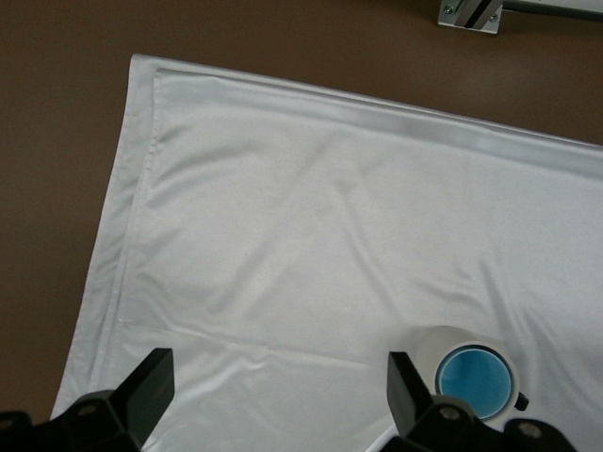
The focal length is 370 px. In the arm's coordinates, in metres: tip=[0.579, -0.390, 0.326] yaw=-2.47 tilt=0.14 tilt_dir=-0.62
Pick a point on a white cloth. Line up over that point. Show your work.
White cloth: pixel (292, 228)
Spot straight below the gripper: (307, 287)
Offset right in the picture ≈ -0.019 m
Offset up in the picture ≈ 0.079 m
Picture right, in the arm's axes = (cos(yaw), sin(yaw)) = (cos(-2.47), sin(-2.47)) = (-0.783, -0.622)
Picture up, in the arm's axes = (-sin(yaw), cos(yaw)) = (0.622, -0.783)
Move = offset right · picture right + offset up · picture up = -0.019 · (-0.783, -0.622) + 0.079 · (0.622, -0.783) = (0.064, -0.050) m
Target = tip + move = (0.579, -0.390) + (0.064, -0.050) = (0.643, -0.440) m
Length of the move = √(0.064² + (-0.050)²) = 0.081 m
Lined up already (within 0.02 m)? 0.081 ≥ 0.02, so no
